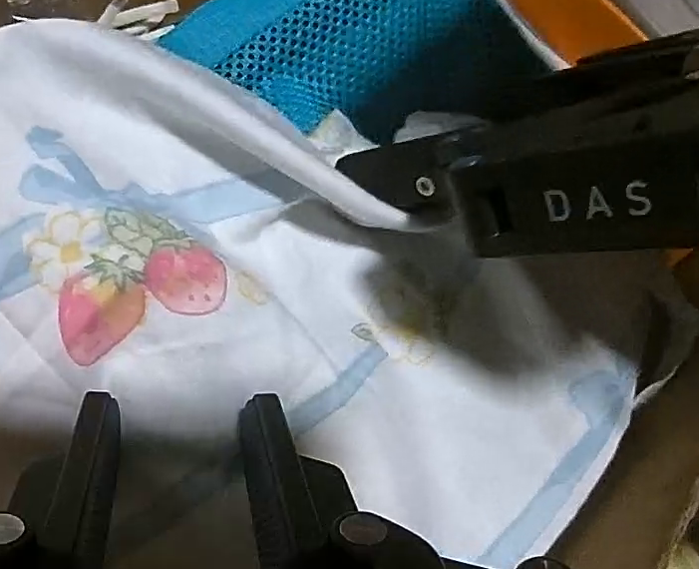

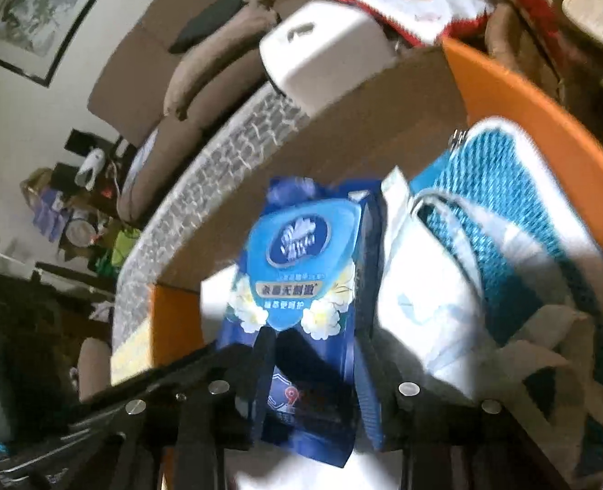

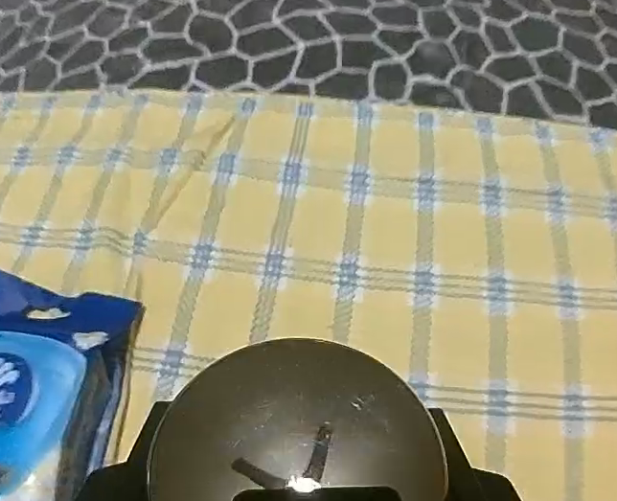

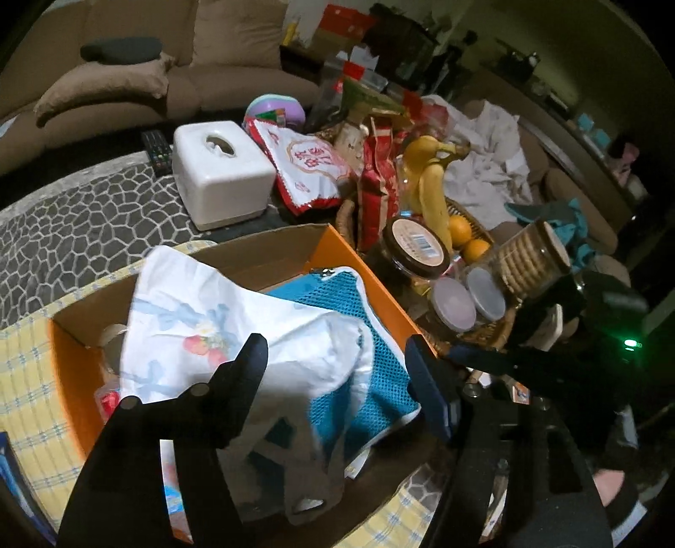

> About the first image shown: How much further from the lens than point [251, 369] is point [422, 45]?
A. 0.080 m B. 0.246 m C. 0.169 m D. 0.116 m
A
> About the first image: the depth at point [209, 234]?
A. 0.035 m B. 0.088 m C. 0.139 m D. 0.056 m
C
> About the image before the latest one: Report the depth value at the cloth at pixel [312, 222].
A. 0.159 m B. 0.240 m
B
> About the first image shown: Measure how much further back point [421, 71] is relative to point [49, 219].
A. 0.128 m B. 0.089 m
B
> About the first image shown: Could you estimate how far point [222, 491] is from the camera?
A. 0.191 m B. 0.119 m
B
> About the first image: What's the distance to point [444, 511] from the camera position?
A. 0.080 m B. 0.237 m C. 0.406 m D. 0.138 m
D
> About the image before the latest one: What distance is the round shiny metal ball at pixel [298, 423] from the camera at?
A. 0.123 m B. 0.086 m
B
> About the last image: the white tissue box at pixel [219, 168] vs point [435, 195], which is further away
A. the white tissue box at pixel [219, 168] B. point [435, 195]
B
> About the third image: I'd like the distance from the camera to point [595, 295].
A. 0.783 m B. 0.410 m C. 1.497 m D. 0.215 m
D
